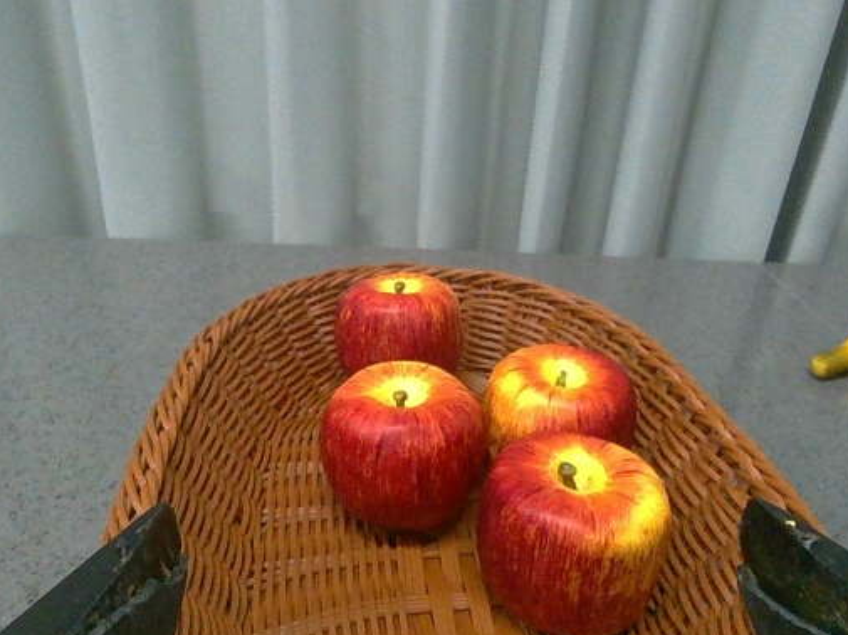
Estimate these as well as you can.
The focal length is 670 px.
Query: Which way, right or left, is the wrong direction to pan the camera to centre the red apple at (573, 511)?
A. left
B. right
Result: A
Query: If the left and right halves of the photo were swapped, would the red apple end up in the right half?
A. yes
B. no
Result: B
